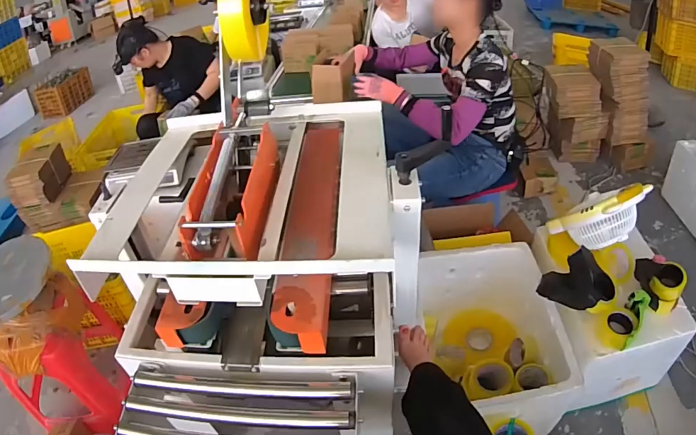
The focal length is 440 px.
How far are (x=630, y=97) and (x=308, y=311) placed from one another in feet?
6.645

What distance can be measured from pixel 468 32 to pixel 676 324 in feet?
3.732

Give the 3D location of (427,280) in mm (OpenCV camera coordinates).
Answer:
(242, 194, 1304)

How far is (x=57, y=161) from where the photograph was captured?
67.35 inches

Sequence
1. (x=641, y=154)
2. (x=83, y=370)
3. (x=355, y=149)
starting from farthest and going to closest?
(x=641, y=154), (x=83, y=370), (x=355, y=149)

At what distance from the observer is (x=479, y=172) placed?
5.109 feet

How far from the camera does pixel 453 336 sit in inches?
50.00

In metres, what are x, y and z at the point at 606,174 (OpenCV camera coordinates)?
(1.459, -0.227, 2.130)

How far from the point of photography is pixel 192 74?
7.369 feet

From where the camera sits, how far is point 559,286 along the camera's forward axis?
103.4cm

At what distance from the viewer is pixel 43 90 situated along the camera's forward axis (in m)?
3.771

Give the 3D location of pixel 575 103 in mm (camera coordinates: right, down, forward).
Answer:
(1127, -556, 1884)

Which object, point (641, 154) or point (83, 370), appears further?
point (641, 154)

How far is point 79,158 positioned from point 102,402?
1.529m

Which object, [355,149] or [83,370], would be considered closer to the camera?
[355,149]

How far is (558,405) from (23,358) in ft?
4.469

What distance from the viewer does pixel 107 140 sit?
2.202 meters

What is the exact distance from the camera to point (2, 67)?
13.370ft

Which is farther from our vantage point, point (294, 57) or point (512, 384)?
point (294, 57)

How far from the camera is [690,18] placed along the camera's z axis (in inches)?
107.25

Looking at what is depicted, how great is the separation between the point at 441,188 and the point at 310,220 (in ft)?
2.459

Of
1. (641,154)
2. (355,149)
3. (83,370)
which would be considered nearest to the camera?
(355,149)

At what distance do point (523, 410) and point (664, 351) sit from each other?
0.471 m
